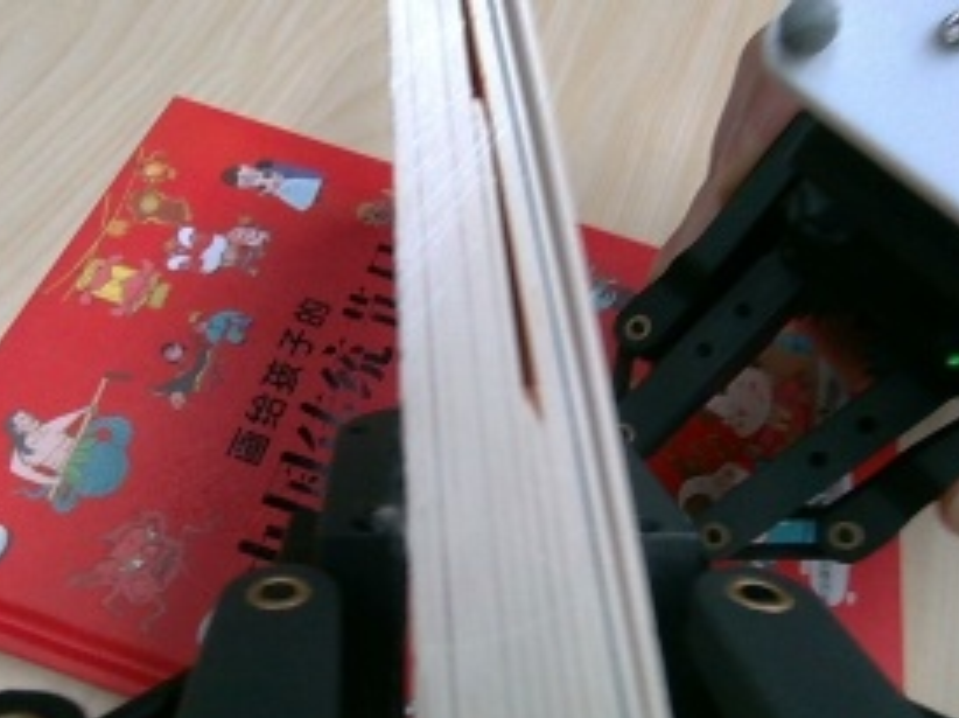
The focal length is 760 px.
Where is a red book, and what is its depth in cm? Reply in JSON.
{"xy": [113, 474], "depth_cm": 18.7}
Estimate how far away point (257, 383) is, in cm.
20.4
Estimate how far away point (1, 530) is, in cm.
17.7
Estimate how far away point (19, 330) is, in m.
0.203
